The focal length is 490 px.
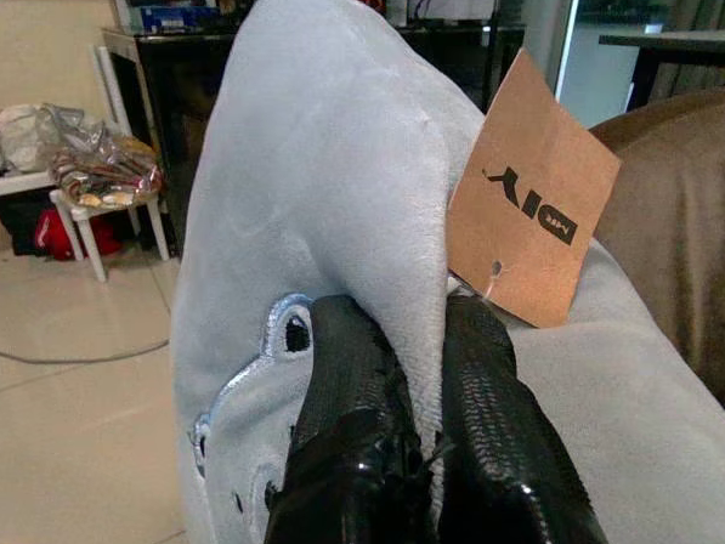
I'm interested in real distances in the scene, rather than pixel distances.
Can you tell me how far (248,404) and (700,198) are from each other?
53.6 cm

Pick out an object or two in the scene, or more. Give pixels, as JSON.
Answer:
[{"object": "brown cardboard tag", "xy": [530, 224]}]

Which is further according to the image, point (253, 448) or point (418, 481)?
point (253, 448)

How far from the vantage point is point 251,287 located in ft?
0.416

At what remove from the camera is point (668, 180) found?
0.496 metres

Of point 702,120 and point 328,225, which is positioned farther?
point 702,120

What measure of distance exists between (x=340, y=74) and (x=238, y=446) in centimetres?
9.6

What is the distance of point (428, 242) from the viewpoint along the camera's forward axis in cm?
7.5

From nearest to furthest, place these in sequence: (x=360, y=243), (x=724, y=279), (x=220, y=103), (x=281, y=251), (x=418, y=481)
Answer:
(x=418, y=481) < (x=360, y=243) < (x=281, y=251) < (x=220, y=103) < (x=724, y=279)

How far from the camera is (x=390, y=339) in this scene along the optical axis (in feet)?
0.232

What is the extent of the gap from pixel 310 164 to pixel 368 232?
31mm

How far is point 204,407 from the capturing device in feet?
0.478

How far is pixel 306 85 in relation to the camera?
0.415 ft

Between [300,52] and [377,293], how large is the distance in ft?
0.320

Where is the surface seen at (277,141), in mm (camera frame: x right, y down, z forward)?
(-21, -32, 121)

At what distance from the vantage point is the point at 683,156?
1.635ft

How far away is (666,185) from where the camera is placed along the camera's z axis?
1.628 feet

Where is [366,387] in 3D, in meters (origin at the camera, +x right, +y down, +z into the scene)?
(0.001, 0.015, 0.063)
